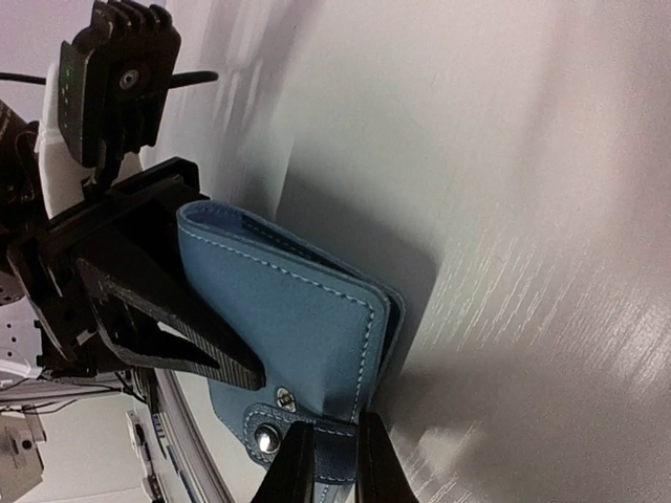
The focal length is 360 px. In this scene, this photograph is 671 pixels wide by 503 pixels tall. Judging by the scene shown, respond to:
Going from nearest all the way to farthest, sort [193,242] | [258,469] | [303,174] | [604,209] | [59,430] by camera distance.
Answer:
[604,209]
[193,242]
[303,174]
[258,469]
[59,430]

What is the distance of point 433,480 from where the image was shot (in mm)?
82

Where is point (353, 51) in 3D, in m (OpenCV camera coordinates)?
(0.008, -0.062, 0.100)

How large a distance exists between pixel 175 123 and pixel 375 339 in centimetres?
28.4

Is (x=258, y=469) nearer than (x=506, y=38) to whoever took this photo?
No

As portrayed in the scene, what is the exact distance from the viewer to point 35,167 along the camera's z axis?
14.2 centimetres

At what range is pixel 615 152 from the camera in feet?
0.156

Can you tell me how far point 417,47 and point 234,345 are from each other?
10.2 cm

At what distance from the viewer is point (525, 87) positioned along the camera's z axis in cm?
6.0

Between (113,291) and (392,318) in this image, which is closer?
(392,318)

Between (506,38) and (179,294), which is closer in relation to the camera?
(506,38)

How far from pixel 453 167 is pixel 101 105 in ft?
0.348

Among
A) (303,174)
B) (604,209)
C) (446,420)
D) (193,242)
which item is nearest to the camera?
(604,209)

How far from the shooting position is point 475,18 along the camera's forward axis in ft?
0.218

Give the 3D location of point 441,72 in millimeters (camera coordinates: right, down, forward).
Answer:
(27, -43, 76)

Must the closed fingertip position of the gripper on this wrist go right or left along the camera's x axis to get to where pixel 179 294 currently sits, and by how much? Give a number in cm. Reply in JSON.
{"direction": "left", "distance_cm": 4.9}

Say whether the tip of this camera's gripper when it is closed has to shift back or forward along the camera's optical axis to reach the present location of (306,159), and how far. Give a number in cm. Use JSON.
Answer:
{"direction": "forward", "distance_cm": 3.0}

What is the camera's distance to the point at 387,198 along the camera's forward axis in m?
0.094

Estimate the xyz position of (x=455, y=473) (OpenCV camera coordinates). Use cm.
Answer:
(3.3, 5.6, 7.6)

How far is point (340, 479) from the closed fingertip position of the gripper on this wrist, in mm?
17

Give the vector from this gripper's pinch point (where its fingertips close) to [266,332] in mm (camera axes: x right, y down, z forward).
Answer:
(-17, -29, 6)

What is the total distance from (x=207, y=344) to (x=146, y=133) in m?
0.081

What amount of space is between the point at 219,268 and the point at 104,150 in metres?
0.065

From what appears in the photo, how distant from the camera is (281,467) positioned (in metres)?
0.068

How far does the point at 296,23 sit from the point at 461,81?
88mm

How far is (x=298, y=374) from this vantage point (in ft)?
0.319

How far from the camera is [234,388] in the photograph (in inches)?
4.76
